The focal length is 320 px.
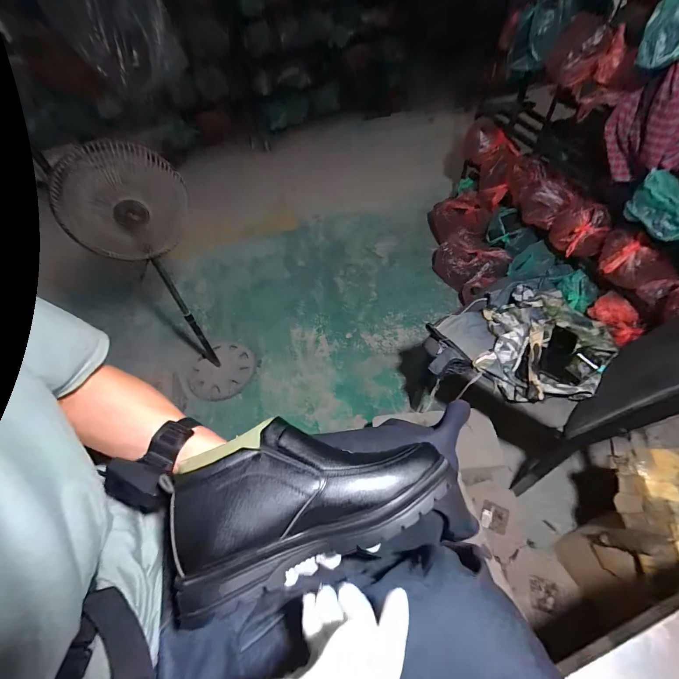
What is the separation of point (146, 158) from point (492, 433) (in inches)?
47.31

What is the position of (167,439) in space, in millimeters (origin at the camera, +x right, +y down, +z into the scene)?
(-200, 116, 370)

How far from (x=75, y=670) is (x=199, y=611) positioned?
12.6cm

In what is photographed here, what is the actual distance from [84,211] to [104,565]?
71.5 cm

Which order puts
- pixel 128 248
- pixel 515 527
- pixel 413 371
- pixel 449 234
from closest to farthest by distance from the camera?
pixel 128 248
pixel 515 527
pixel 413 371
pixel 449 234

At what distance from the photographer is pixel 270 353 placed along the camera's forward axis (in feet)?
4.949

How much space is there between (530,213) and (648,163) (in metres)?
0.479

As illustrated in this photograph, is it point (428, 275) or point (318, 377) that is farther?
point (428, 275)

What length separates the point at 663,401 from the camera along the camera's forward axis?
1.834 ft

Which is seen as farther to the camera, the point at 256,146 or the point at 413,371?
the point at 256,146

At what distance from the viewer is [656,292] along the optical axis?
1066mm

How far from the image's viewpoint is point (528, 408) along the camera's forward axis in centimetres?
83.1

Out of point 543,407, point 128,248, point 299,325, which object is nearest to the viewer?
point 128,248

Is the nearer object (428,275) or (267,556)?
(267,556)

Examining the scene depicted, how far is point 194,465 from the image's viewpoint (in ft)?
1.011

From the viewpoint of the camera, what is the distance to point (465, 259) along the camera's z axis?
5.154 feet

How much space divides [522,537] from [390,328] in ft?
3.033

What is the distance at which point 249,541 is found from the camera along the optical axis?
10.84 inches

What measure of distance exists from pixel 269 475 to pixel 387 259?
65.13 inches

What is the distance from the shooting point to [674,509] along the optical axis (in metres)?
0.665

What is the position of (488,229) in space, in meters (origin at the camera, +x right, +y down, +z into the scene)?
(0.735, -0.542, 1.571)

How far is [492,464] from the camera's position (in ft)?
3.245

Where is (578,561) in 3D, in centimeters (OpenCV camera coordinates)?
(69.6, 64.6, 92.3)
